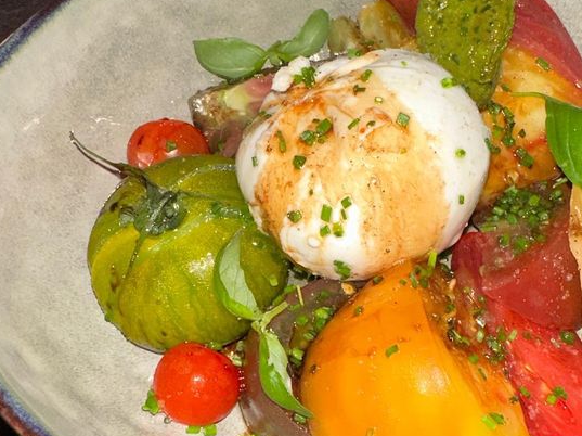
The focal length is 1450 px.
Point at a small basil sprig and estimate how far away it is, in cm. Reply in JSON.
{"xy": [259, 322], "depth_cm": 45.4}
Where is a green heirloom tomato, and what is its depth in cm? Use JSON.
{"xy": [178, 253], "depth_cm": 47.0}
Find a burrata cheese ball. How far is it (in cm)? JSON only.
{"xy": [364, 162], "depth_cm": 45.4}
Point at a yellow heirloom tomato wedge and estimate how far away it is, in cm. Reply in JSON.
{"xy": [411, 397], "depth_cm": 42.0}
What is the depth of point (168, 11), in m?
0.537
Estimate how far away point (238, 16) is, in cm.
54.8
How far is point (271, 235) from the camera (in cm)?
47.5
